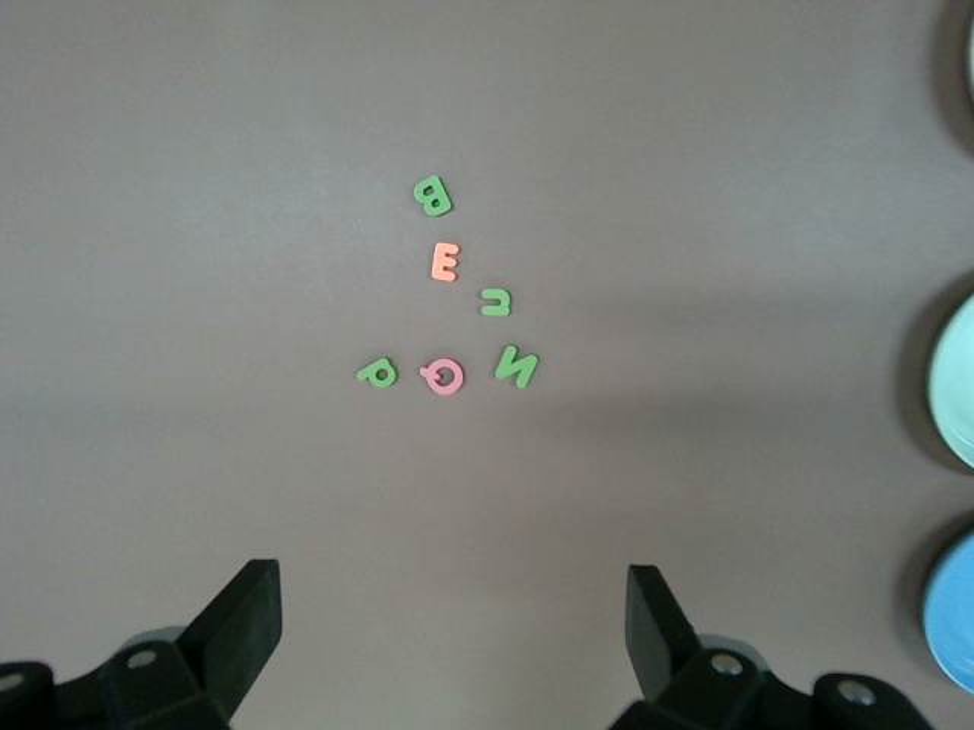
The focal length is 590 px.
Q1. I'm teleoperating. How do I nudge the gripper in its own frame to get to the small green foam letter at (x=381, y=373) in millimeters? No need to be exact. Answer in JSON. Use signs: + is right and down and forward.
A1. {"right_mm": -91, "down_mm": -28, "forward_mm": 377}

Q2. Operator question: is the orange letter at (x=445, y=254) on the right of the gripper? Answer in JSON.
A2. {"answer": false}

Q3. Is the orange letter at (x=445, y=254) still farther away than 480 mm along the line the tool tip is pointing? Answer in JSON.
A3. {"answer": false}

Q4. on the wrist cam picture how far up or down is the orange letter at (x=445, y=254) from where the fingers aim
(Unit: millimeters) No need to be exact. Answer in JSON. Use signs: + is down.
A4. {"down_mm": -132}

